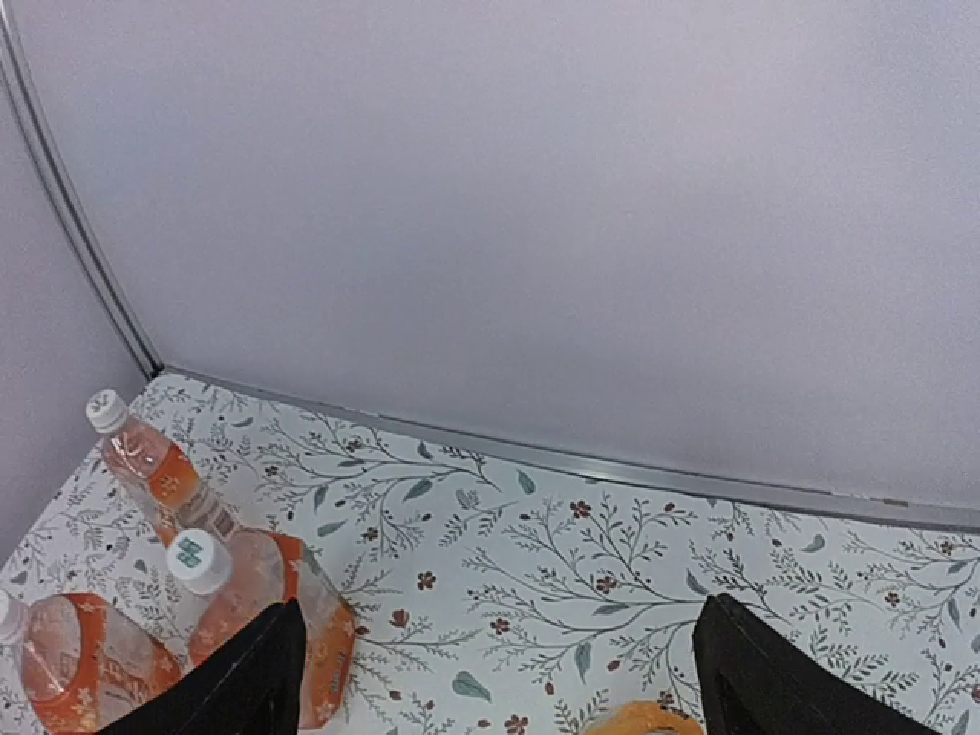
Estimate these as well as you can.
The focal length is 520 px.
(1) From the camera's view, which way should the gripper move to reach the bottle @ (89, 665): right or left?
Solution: left
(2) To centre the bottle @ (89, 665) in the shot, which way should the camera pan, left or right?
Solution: left
